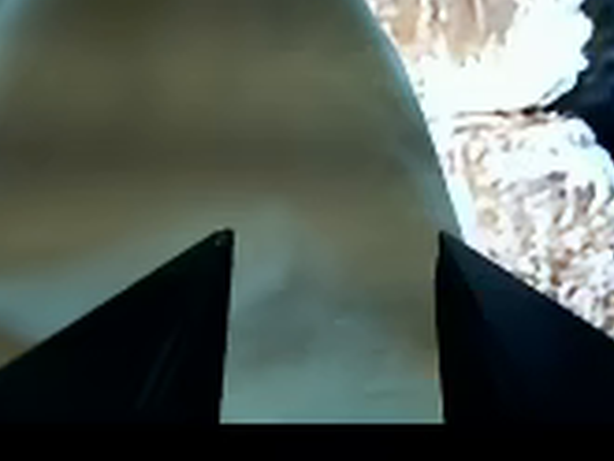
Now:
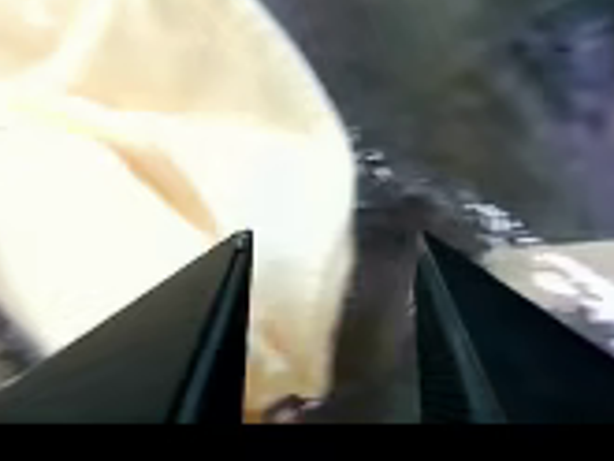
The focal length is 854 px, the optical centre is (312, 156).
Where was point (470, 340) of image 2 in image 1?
on the gripper
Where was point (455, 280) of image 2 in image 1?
on the gripper
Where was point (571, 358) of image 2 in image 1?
on the gripper
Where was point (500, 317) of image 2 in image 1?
on the gripper
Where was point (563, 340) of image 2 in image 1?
on the gripper
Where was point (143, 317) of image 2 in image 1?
on the gripper
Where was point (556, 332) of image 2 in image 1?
on the gripper
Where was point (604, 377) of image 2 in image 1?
on the gripper
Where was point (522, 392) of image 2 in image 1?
on the gripper
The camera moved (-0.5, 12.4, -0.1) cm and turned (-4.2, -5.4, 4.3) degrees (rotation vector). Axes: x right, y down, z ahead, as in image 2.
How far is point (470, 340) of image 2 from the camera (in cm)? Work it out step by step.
Match in image 1: it moves with the camera, so can't triangulate
Estimated depth ≈ 12.3 cm
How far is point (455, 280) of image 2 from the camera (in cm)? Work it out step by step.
Match in image 1: it moves with the camera, so can't triangulate
Estimated depth ≈ 14.0 cm
